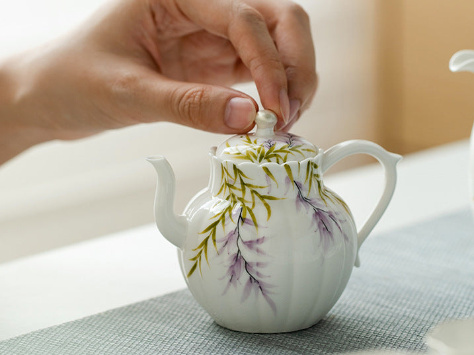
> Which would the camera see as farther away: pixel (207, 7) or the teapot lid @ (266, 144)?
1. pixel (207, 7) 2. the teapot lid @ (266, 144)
1
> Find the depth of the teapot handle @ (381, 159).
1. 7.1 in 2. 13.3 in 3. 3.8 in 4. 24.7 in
4
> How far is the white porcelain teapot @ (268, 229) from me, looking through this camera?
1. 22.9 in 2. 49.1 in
1
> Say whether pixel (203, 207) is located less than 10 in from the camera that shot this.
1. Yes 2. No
2
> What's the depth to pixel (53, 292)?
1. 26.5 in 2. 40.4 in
1
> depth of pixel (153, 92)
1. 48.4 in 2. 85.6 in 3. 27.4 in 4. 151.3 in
3
